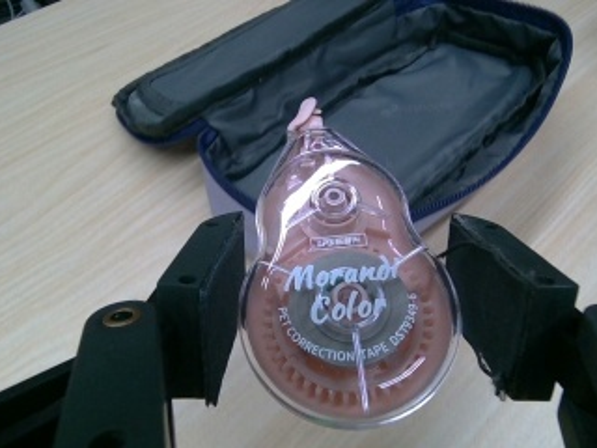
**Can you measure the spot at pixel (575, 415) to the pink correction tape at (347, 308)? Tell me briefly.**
Best guess: 4.2 centimetres.

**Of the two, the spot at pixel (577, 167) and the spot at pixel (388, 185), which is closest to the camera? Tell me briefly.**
Going with the spot at pixel (388, 185).

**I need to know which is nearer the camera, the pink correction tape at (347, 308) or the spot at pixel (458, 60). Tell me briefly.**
the pink correction tape at (347, 308)

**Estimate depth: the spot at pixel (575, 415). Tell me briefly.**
6.6 centimetres, roughly.

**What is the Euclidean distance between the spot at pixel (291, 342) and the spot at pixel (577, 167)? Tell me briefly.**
It's about 22.6 centimetres.

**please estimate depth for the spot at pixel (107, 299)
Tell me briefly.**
I'd estimate 20.6 centimetres.

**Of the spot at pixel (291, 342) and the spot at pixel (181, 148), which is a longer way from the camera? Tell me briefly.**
The spot at pixel (181, 148) is deeper.

